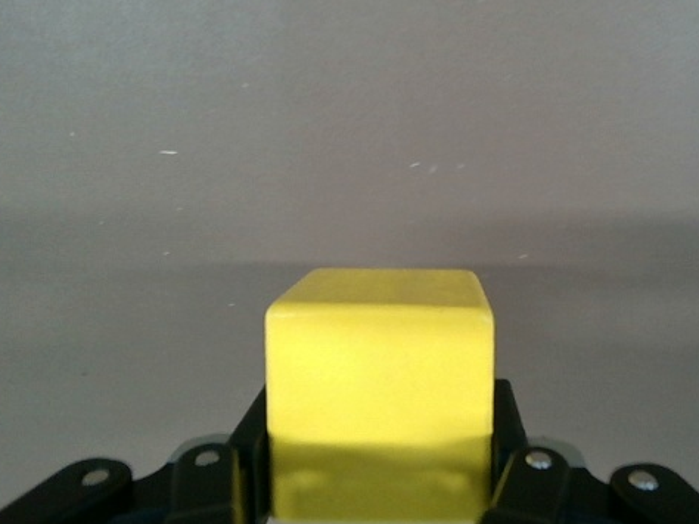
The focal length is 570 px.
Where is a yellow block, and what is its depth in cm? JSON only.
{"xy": [382, 354], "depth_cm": 12.1}
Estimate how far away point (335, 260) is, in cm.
24.4
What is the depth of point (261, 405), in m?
0.139
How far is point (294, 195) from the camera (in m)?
0.239
